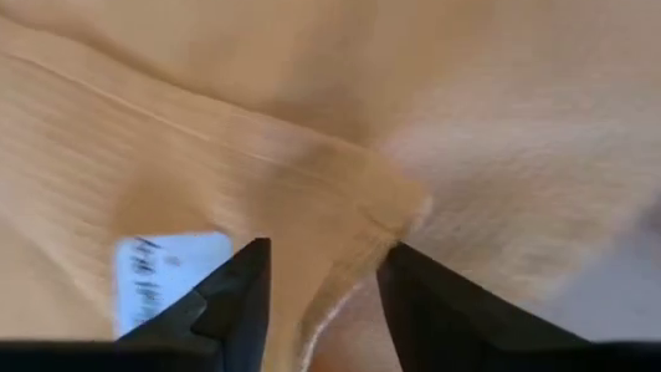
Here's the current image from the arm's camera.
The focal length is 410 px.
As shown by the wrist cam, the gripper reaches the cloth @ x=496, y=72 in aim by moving up.
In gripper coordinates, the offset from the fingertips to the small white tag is 50 mm left, 12 mm down and 14 mm forward.
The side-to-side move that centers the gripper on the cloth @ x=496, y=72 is 44 mm right.
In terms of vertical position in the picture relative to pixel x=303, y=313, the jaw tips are further up.
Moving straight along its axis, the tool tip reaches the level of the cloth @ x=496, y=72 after 15 mm.
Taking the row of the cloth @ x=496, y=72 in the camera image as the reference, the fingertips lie below it.
